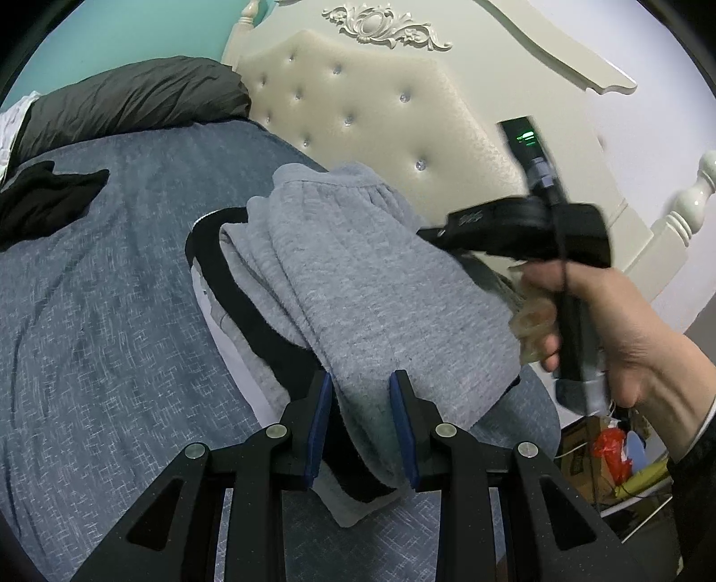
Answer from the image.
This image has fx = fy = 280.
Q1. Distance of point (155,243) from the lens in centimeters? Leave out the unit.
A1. 30.1

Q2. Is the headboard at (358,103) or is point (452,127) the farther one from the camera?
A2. headboard at (358,103)

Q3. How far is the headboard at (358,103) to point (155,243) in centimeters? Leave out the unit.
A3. 45.8

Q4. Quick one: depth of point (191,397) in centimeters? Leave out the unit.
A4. 20.9

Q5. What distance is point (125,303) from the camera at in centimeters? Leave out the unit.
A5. 23.2

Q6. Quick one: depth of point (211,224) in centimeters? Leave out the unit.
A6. 24.6

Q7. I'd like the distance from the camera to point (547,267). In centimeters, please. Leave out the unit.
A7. 14.7

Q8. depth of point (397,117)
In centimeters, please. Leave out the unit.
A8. 42.4

